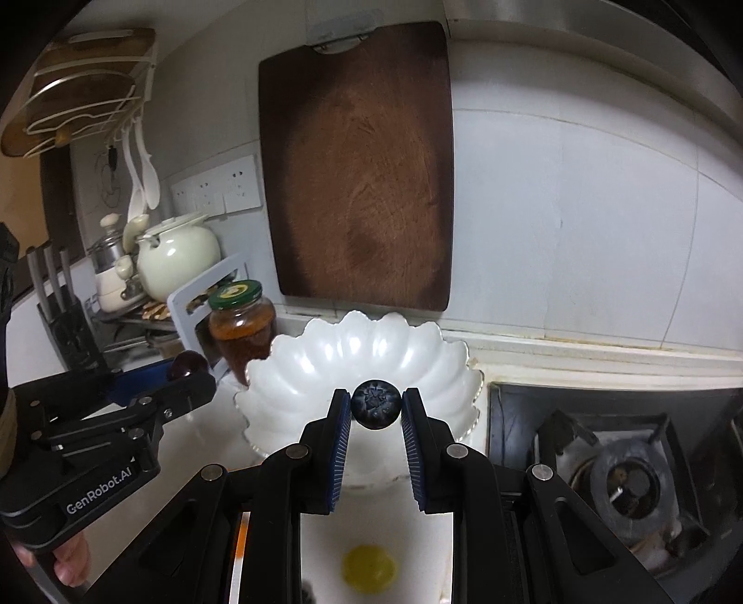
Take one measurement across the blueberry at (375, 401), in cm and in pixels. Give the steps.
Real span: about 2.2 cm
Opposite edges: (375, 379), (375, 430)
Span in the image = 430 - 379 = 51 px
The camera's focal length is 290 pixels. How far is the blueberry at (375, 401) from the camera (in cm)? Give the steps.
Depth = focal length * real span / span in the image = 290 * 2.2 / 51 = 12.5 cm
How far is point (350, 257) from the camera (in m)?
0.381
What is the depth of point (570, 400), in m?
0.318
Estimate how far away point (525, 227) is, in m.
0.318
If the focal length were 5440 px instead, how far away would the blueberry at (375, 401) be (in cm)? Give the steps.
Depth = focal length * real span / span in the image = 5440 * 2.2 / 51 = 234.7 cm
